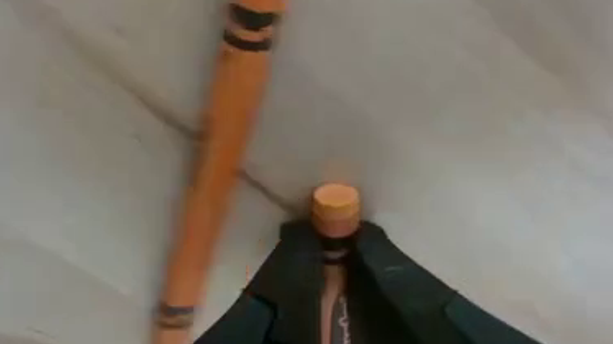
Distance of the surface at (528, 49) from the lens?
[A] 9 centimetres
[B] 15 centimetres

[A]

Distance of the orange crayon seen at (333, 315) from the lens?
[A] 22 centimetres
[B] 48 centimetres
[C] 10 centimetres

[C]

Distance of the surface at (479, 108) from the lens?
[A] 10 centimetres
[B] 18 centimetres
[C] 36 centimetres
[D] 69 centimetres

[A]

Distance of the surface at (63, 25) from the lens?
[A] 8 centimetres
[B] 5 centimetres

[A]

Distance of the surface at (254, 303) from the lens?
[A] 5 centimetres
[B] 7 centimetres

[B]

